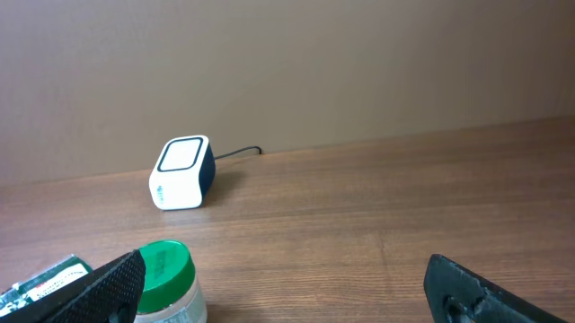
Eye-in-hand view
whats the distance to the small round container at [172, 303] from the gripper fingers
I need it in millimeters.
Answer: 188 mm
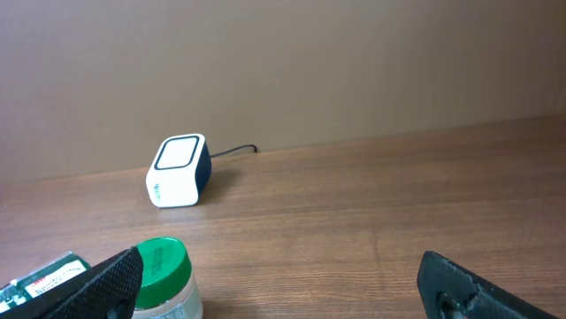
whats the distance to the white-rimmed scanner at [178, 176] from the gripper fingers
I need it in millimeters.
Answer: 415 mm
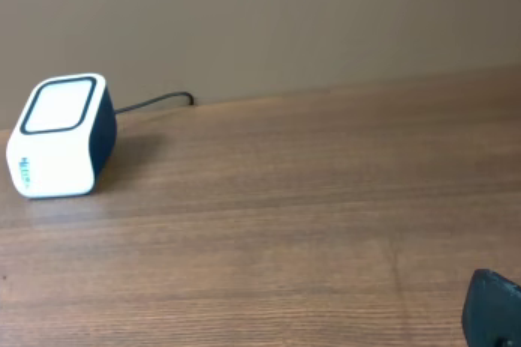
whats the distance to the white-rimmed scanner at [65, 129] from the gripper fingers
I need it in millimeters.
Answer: 425 mm
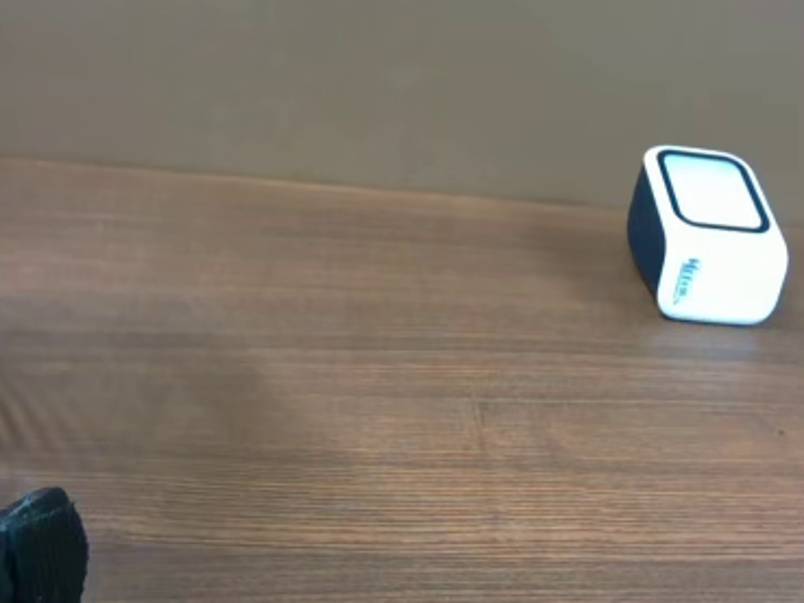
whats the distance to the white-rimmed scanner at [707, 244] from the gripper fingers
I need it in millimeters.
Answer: 424 mm
